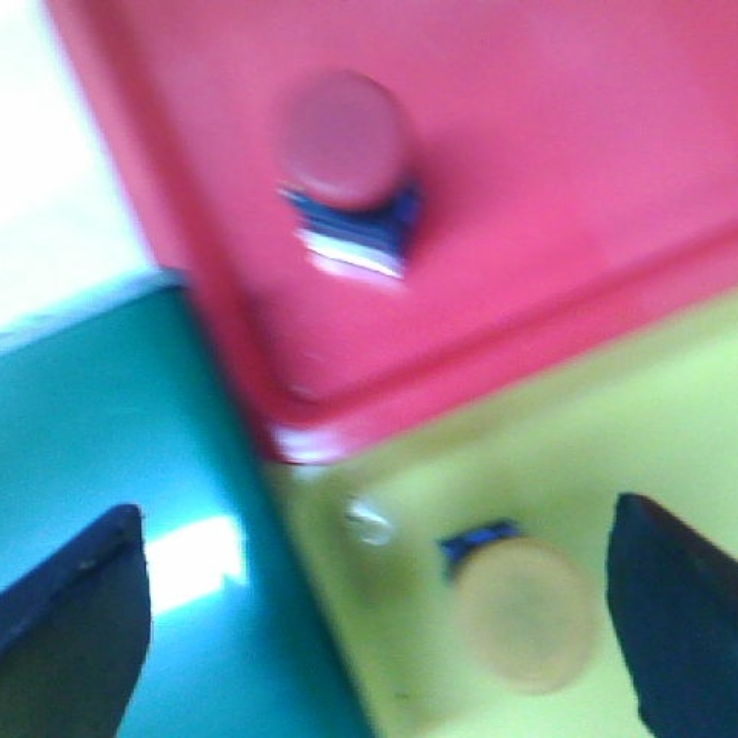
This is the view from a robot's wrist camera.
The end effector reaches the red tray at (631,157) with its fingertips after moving 0.093 metres right, 0.038 metres up and 0.199 metres forward.
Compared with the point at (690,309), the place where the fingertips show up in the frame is lower.
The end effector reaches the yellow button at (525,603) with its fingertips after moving 0.035 metres right, 0.058 metres down and 0.062 metres forward.
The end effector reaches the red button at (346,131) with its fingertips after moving 0.012 metres left, 0.054 metres up and 0.123 metres forward.
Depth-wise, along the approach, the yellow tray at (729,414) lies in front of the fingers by 0.150 metres.
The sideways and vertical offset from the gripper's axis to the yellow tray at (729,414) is 0.123 metres right and 0.046 metres down.
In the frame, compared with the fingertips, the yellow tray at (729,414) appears higher.
